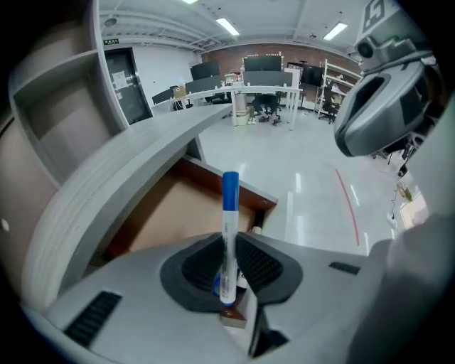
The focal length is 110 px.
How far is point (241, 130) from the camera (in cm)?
186.4
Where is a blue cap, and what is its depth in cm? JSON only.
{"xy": [229, 177], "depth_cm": 10.9}
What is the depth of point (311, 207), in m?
0.790
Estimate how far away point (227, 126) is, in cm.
207.3
